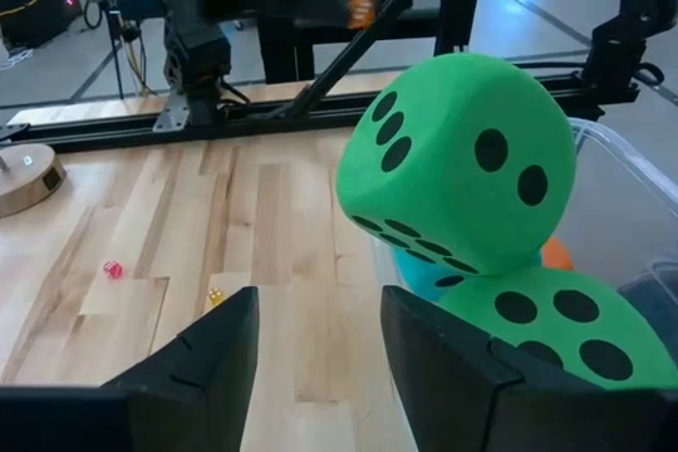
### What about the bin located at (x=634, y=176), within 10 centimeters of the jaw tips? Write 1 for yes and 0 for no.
0

